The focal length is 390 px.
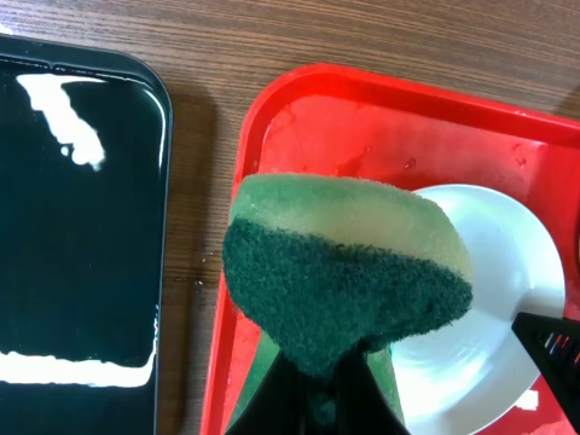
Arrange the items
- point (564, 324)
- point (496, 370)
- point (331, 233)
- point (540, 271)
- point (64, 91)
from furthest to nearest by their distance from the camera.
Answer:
point (496, 370) → point (540, 271) → point (564, 324) → point (64, 91) → point (331, 233)

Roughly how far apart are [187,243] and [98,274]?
5.2cm

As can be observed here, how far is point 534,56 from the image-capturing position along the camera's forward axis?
23.9 cm

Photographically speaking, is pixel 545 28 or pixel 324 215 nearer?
pixel 324 215

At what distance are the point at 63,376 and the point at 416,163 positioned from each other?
24.7cm

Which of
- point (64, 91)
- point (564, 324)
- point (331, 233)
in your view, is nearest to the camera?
point (331, 233)

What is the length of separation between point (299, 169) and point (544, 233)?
163 millimetres

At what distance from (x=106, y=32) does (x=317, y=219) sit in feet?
0.63

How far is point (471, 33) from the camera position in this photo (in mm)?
231

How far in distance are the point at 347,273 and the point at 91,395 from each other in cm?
23.6

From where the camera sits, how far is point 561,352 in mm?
231

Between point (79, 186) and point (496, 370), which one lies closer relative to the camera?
point (79, 186)

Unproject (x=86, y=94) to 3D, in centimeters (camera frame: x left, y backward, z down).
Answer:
(10.5, -21.1, -6.3)

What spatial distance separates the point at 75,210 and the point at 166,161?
5.6cm

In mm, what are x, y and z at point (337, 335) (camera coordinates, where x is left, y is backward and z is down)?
(-9, -75, 23)

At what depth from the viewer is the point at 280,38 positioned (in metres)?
0.22

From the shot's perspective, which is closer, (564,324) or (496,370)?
(564,324)

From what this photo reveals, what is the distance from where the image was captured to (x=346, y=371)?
73 millimetres

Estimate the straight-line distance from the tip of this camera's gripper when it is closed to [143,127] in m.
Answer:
0.17

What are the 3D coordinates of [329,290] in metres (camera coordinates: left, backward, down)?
(-0.008, -0.074, 0.014)

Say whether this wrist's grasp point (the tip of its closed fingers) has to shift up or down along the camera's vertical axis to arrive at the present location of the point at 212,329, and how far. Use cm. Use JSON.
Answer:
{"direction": "down", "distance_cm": 3.6}

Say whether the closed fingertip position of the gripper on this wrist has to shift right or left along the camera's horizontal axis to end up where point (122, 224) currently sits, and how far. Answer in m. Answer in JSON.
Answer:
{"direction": "left", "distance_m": 0.100}

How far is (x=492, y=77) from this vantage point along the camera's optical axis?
0.783 feet

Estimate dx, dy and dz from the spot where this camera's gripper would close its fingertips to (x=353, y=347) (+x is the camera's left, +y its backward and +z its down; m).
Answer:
(-0.006, 0.017, -0.008)

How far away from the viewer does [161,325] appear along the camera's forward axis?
243mm

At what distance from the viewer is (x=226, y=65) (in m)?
0.22

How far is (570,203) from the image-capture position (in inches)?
10.24
